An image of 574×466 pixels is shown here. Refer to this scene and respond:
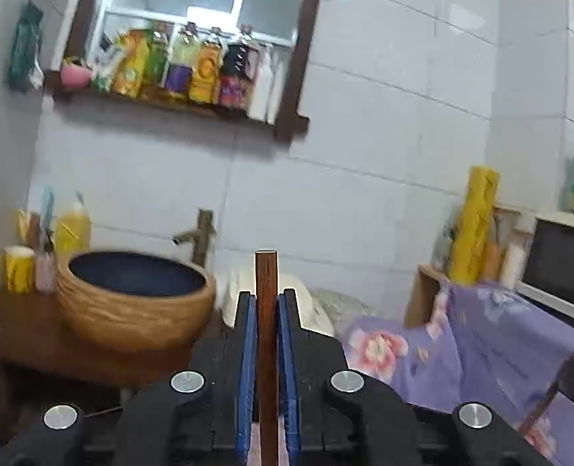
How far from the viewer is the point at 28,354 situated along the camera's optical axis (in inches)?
26.71

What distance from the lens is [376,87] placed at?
122.3 centimetres

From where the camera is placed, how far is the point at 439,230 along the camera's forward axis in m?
1.38

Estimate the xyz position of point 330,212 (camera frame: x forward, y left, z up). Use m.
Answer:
(1.266, -0.133, 0.061)

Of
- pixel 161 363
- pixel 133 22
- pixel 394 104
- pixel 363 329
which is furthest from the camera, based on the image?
pixel 394 104

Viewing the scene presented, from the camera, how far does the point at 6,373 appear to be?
701mm

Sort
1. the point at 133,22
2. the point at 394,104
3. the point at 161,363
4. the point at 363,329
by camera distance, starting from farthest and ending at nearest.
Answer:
the point at 394,104 → the point at 133,22 → the point at 363,329 → the point at 161,363

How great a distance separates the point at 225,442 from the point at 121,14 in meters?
1.25

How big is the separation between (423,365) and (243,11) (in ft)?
3.54

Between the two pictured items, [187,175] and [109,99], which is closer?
[109,99]

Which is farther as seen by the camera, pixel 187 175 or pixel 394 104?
pixel 394 104

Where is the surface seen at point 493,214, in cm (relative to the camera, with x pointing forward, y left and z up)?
(117.7, -64.9, 4.8)

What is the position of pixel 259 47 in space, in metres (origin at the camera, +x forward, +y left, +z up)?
(1.041, 0.073, 0.504)

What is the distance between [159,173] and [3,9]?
63.3 centimetres

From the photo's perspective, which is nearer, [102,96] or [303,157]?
[102,96]

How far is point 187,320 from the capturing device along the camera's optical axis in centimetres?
83.2

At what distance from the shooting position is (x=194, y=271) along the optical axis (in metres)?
1.04

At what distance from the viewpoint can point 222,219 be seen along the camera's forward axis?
1.19 meters

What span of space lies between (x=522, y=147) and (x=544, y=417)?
0.85 meters

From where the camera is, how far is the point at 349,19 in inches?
45.64

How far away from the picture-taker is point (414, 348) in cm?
89.8

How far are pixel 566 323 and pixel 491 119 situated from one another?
2.664ft

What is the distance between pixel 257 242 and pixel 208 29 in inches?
25.09
